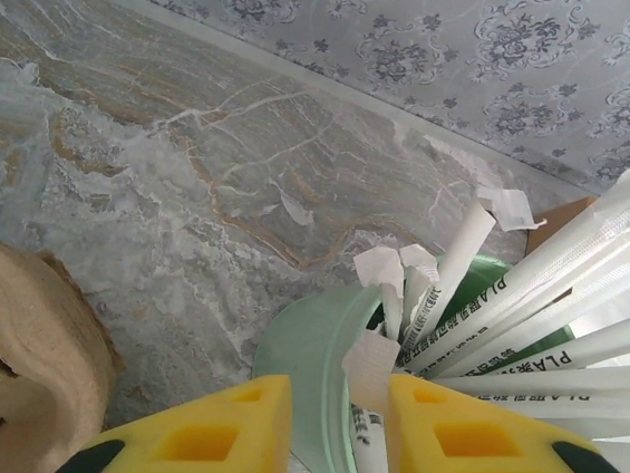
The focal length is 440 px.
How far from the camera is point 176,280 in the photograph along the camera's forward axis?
0.279 metres

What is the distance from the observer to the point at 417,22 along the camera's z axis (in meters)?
0.289

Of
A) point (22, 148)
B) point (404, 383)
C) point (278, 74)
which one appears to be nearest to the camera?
point (404, 383)

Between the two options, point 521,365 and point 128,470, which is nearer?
point 128,470

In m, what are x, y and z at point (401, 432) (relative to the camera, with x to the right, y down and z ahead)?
(0.014, 0.031, 0.069)

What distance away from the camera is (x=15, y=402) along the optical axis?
0.180 metres

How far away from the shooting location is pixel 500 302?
0.548ft

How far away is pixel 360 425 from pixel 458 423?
0.276 ft

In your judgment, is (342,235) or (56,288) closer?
(56,288)

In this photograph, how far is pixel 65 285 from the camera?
202 mm

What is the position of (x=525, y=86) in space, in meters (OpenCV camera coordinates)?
(0.158, -0.112, 0.319)

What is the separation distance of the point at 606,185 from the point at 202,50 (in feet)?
1.271

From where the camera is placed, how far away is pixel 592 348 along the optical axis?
15.9 cm

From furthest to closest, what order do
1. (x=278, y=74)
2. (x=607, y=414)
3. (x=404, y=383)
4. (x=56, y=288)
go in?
(x=278, y=74) > (x=56, y=288) > (x=607, y=414) > (x=404, y=383)

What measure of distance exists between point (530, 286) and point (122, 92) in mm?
275

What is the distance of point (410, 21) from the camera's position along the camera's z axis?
11.40 inches

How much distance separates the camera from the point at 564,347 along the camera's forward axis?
166 mm

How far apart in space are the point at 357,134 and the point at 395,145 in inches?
1.31

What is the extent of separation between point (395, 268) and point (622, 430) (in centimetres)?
10.1

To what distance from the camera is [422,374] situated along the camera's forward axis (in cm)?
21.3

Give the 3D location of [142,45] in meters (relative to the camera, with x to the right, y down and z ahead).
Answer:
(-0.121, -0.134, 0.308)

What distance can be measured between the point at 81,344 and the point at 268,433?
0.120 m

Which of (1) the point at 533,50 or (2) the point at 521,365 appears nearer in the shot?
(2) the point at 521,365
